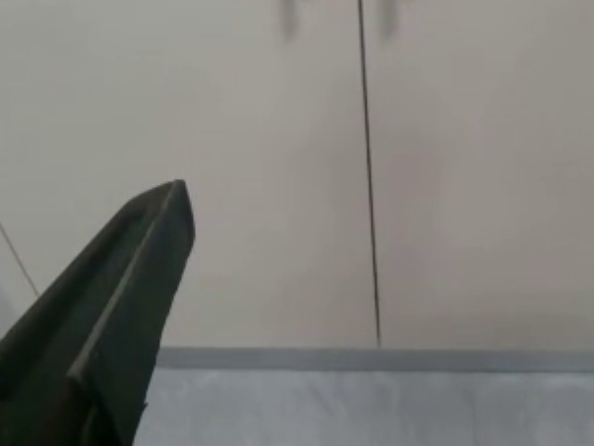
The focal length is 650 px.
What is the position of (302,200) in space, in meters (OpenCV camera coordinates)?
(0.008, -0.023, 0.667)

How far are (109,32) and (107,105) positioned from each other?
2.90 inches

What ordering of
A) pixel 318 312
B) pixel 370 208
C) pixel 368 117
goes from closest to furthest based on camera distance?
1. pixel 368 117
2. pixel 370 208
3. pixel 318 312

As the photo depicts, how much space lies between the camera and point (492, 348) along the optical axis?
78.0 cm

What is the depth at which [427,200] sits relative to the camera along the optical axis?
645mm

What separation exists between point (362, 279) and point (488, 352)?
0.664 feet

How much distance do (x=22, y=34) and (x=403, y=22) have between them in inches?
12.86

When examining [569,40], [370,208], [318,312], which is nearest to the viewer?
[569,40]

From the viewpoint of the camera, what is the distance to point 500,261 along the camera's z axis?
68.6cm

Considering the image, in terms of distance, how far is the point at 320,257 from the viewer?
0.716 metres

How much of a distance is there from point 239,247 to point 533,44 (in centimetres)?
37.2

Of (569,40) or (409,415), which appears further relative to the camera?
(409,415)

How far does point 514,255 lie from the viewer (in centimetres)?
67.9

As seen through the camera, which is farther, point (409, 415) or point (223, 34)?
point (409, 415)

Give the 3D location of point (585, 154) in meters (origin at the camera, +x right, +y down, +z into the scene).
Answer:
(0.274, -0.065, 0.584)

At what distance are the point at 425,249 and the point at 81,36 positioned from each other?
38.8 cm

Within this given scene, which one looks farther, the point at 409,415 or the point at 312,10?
the point at 409,415

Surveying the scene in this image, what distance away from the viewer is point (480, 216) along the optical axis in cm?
64.9

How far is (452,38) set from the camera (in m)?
0.531

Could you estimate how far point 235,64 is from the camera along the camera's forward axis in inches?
22.69

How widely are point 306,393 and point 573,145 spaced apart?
48.5 centimetres

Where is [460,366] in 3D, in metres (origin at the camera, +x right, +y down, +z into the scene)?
(0.225, 0.197, 0.862)

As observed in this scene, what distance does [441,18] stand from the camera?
522 mm
